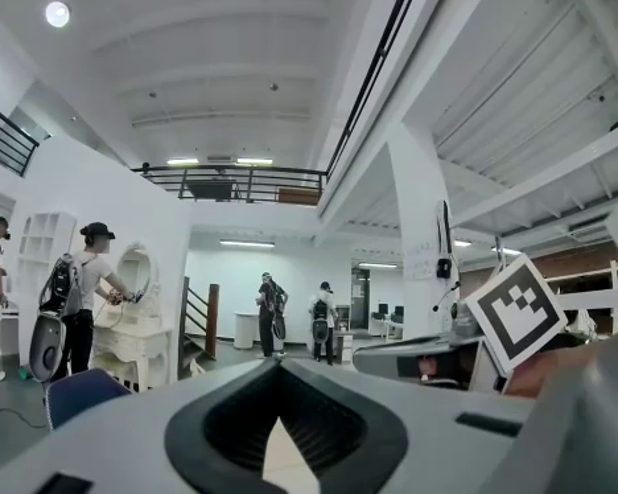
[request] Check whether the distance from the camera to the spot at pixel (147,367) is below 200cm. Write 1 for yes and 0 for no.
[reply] 1
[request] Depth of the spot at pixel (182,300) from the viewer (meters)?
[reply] 1.773m
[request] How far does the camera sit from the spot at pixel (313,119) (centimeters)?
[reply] 525.7cm
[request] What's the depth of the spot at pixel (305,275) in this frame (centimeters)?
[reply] 484.6cm
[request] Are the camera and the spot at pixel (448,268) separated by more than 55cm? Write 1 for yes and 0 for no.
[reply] 1
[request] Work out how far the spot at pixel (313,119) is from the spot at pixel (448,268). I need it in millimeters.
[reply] 5709mm
